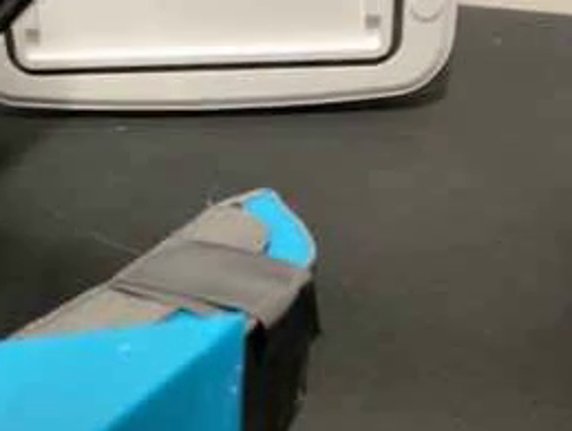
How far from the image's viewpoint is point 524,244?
43.5 centimetres

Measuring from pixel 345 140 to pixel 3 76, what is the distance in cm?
18.7

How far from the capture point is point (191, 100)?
0.527m

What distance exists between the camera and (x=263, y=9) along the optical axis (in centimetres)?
50.9

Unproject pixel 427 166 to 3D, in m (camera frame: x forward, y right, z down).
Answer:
(0.489, 0.066, -0.024)

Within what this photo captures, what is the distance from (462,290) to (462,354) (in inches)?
1.53

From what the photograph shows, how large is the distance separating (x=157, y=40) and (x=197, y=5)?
30mm

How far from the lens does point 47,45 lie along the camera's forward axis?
0.519 m

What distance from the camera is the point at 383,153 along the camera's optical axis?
50.0cm

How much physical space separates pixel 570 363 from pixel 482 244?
0.243 ft

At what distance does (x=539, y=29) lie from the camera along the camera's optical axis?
62.9cm

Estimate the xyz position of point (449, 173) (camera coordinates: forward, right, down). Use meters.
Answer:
(0.483, 0.075, -0.021)

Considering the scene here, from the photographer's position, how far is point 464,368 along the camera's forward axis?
370mm

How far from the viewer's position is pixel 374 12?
1.661ft

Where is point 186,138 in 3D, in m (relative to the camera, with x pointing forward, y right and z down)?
(0.514, -0.051, -0.040)

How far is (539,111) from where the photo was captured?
0.537m

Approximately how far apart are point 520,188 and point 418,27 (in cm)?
9.8
